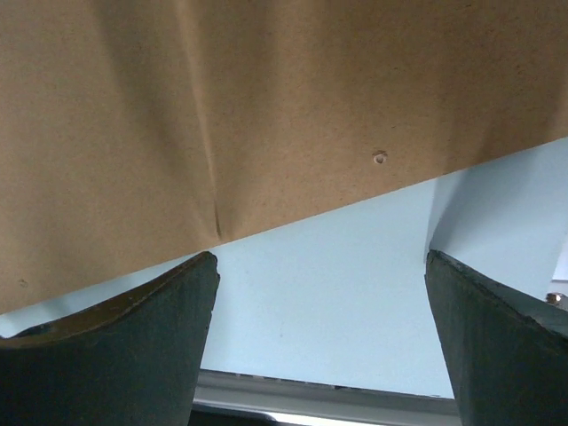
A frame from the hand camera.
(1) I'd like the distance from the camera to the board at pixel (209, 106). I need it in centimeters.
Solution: 13.2
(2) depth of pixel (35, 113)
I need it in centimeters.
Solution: 15.2
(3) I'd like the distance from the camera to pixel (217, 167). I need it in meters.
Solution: 0.144
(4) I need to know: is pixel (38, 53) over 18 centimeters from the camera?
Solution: nope
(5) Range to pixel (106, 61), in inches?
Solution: 5.2
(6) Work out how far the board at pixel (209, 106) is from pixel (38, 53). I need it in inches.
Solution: 2.4
